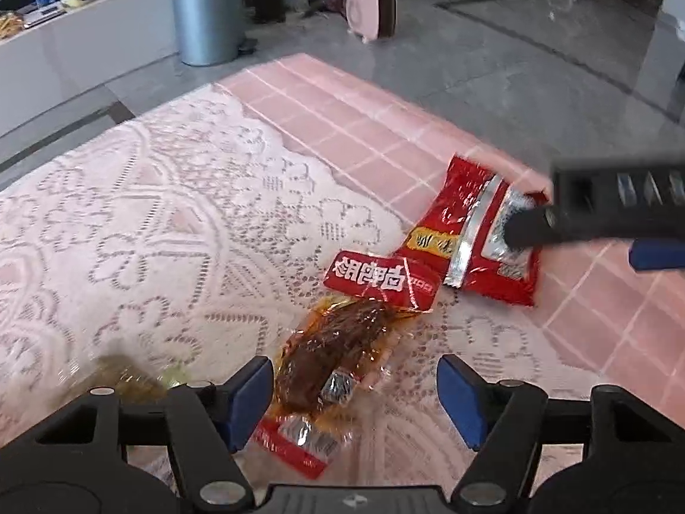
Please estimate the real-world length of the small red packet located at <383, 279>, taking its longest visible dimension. 6.5 cm
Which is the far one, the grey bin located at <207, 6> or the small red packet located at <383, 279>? the grey bin
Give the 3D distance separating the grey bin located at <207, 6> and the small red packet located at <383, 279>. 134.2 cm
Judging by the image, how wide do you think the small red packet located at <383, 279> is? 2.5 cm
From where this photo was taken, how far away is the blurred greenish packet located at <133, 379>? 17.8 cm
